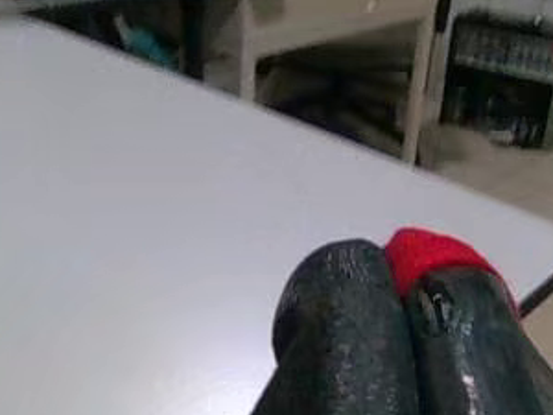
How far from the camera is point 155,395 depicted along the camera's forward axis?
0.333 m

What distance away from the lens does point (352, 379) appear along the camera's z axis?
6.5 cm

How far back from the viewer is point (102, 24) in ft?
3.396

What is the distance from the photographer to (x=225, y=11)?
1.150m

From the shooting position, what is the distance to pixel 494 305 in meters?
0.077

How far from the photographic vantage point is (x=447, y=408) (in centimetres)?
6.3

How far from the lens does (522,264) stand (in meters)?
0.434

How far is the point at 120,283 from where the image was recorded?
408 mm
